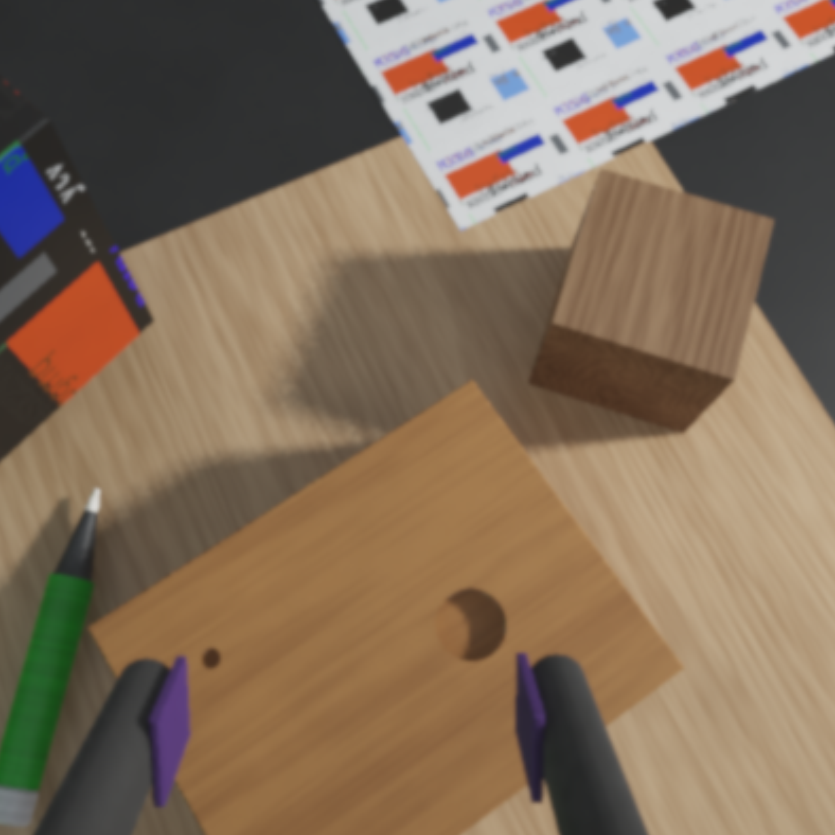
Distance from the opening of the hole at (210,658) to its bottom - 0.4 centimetres
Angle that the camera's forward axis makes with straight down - 17 deg
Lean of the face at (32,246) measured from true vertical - 0 deg
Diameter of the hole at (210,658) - 0.6 centimetres
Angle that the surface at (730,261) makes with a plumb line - 90 deg
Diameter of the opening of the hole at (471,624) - 2.0 centimetres
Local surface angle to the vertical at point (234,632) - 90 deg
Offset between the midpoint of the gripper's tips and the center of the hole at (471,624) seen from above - 3.9 centimetres
